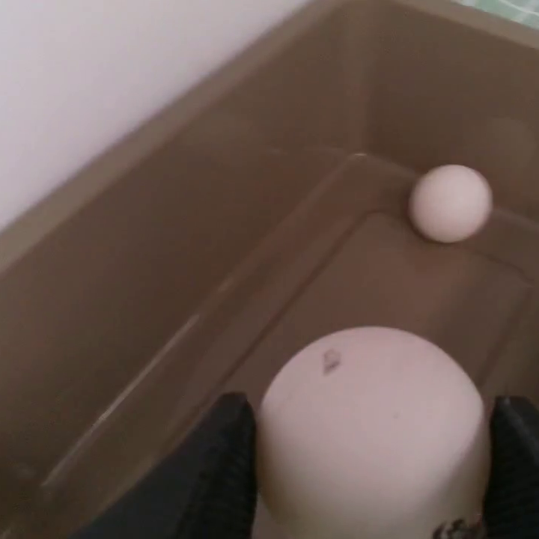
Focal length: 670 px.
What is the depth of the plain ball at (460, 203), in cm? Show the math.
True size ≈ 4.2 cm
Opposite edges: (409, 203), (491, 203)
Apparent size = 491 − 409 = 82 px
Distance from the camera = focal length × true size ÷ apparent size = 670 × 4.2 ÷ 82 = 34.3 cm
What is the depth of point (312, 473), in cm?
9.7
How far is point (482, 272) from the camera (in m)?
0.35
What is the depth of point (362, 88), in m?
0.37
